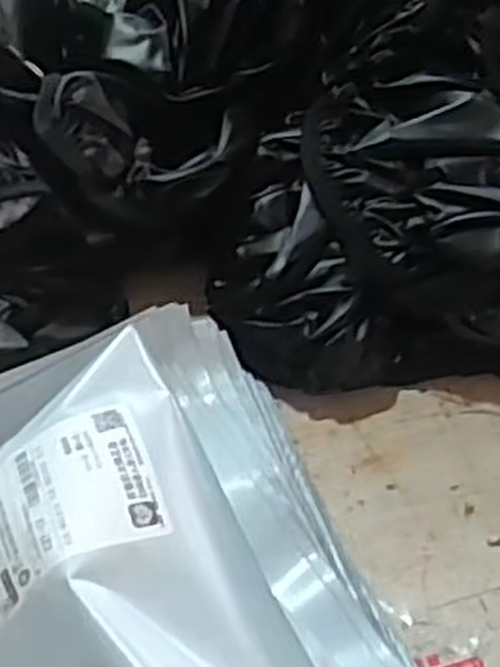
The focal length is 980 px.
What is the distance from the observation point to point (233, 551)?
45.6cm

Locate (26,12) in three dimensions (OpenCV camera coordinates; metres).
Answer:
(-0.167, -0.240, 0.731)

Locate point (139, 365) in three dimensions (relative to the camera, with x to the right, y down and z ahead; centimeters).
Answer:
(-5.5, 1.6, 50.3)

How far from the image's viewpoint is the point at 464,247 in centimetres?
55.6

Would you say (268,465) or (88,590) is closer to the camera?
(88,590)

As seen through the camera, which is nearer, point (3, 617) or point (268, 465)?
point (3, 617)

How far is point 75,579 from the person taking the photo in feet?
1.374

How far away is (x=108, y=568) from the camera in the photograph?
16.83 inches

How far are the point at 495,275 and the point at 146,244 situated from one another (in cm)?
22.9

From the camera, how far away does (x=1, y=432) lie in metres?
0.508

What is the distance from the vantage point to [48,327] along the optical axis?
581 mm

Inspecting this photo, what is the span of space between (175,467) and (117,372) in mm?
62

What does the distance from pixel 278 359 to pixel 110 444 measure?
142 millimetres

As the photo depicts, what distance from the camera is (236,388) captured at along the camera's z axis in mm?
575

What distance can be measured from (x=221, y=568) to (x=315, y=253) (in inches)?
8.68

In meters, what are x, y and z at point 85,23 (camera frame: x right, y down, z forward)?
(-0.130, -0.245, 0.774)

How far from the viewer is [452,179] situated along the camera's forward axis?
0.587 m

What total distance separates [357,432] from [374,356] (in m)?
0.046

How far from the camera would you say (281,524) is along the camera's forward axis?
1.679 feet

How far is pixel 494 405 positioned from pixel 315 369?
112 mm
